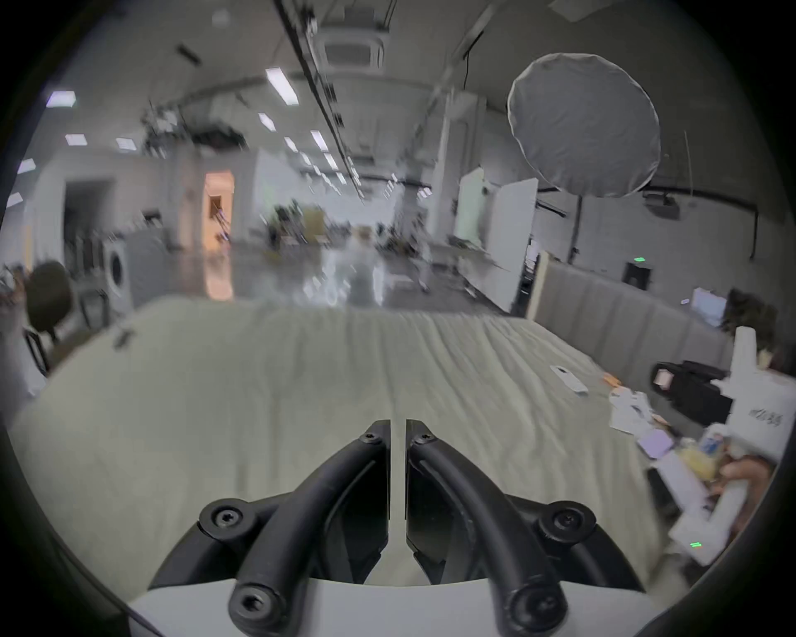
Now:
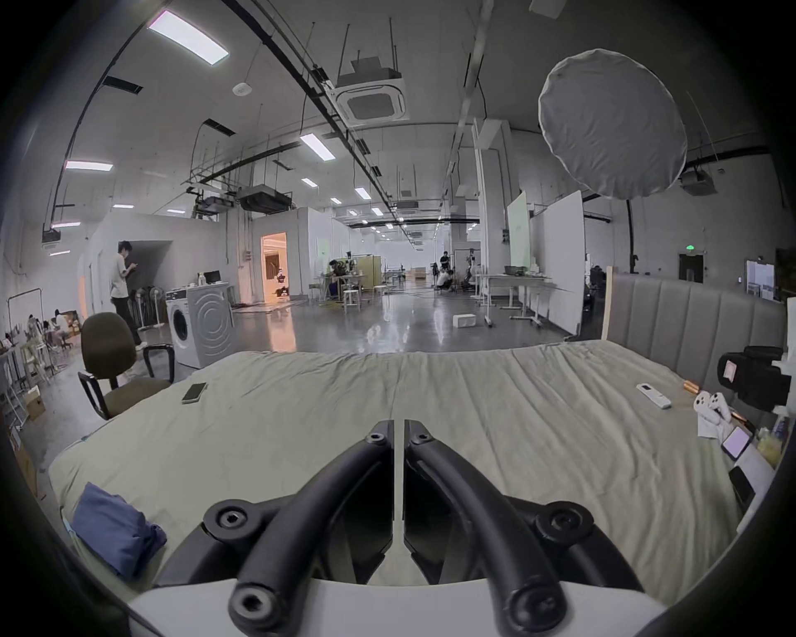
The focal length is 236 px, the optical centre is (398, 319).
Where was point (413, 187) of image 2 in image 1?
[373, 142]
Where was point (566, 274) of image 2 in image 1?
[507, 253]
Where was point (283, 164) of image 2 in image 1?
[243, 99]
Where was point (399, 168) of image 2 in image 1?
[362, 121]
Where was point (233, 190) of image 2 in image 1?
[187, 124]
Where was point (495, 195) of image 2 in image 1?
[453, 166]
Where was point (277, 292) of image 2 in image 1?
[217, 237]
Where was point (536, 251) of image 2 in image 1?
[482, 227]
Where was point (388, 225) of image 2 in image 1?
[340, 177]
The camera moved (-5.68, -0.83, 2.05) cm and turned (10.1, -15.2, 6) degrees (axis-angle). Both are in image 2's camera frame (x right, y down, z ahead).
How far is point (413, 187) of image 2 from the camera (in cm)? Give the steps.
Match in image 1: (373, 142)
Lens distortion: too large to triangulate
Estimated depth ≈ 744.8 cm
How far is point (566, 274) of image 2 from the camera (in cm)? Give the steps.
Match in image 1: (507, 253)
Lens distortion: too large to triangulate
Estimated depth ≈ 251.9 cm
